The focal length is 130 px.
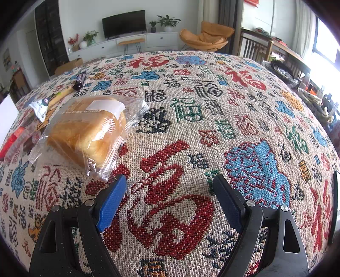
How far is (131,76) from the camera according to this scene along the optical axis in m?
0.257

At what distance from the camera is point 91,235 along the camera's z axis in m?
0.042

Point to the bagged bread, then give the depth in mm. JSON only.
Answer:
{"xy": [85, 130], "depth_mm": 98}

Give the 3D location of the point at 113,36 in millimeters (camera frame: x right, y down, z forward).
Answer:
(-1109, -2131, 1877)

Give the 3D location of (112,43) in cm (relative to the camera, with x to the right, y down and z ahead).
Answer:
(-108.9, -190.6, 187.7)

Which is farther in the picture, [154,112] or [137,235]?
[154,112]

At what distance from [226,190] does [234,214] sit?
2.2 centimetres

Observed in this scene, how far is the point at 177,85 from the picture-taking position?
22.7 centimetres

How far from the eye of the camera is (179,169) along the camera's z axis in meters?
0.127

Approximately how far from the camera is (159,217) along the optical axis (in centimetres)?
9.8

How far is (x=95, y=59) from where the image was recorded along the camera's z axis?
2.009 metres

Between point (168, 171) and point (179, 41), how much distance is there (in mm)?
2736

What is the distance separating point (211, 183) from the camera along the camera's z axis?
0.117 m

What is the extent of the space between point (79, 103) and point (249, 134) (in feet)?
0.721

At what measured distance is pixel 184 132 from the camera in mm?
155

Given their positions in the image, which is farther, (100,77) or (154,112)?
(100,77)

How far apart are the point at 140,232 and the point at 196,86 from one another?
0.776ft

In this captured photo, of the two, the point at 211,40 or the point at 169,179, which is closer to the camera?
the point at 169,179
